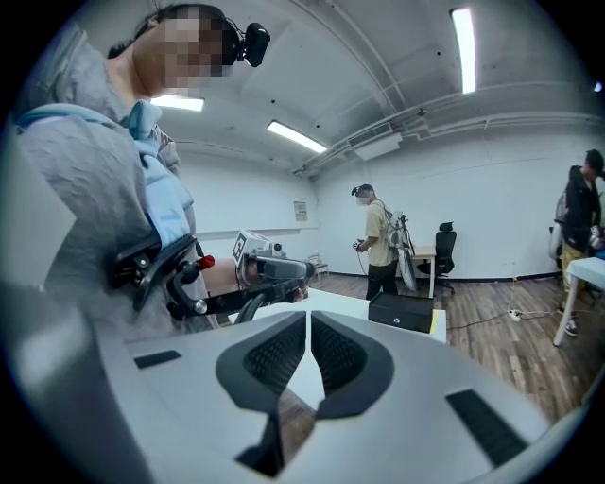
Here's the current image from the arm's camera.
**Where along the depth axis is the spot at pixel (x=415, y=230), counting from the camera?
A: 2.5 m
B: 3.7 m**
A

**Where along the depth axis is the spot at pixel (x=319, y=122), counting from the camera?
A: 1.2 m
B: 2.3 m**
B

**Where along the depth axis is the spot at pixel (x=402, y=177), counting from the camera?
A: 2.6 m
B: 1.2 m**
A

